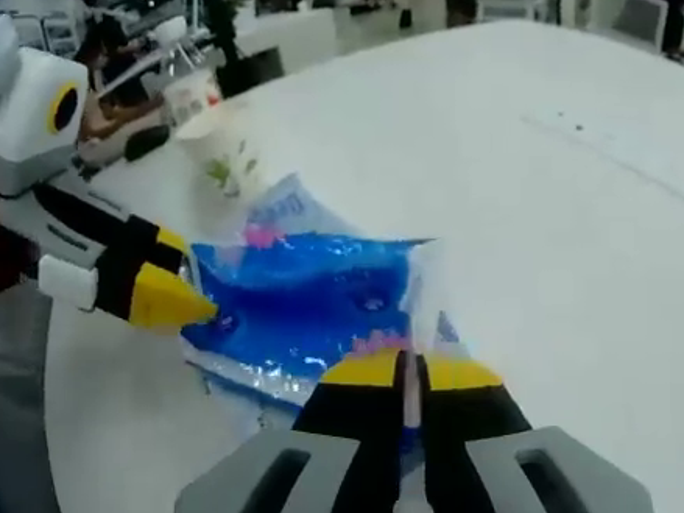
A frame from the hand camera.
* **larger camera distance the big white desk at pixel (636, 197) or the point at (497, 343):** big white desk at pixel (636, 197)
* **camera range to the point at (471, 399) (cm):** 7.4
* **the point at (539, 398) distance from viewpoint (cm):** 12.6
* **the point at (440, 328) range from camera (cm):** 16.3
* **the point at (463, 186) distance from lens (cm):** 23.9
